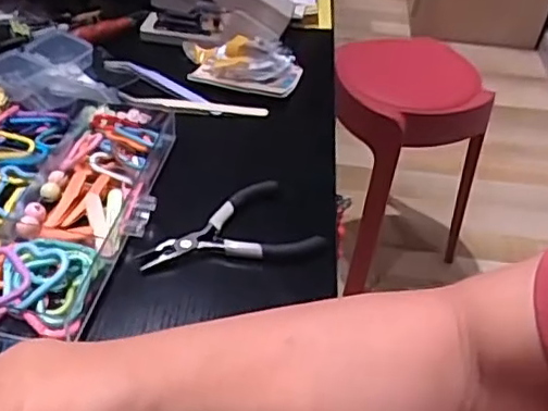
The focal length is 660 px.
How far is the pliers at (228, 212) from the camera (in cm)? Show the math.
Opposite edges: (133, 259), (328, 240)
Real size across the line of sight ≈ 12.6 cm
Size in the image = sqrt((328 - 133)^2 + (259 - 240)^2) = 196 px
Depth = focal length * real size / size in the image = 660 * 12.6 / 196 = 42.4 cm
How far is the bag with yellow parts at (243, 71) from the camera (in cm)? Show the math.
Opposite edges: (184, 52), (302, 73)
Real size across the line of sight ≈ 10.2 cm
Size in the image = sqrt((302 - 184)^2 + (73 - 52)^2) = 120 px
Depth = focal length * real size / size in the image = 660 * 10.2 / 120 = 56.1 cm
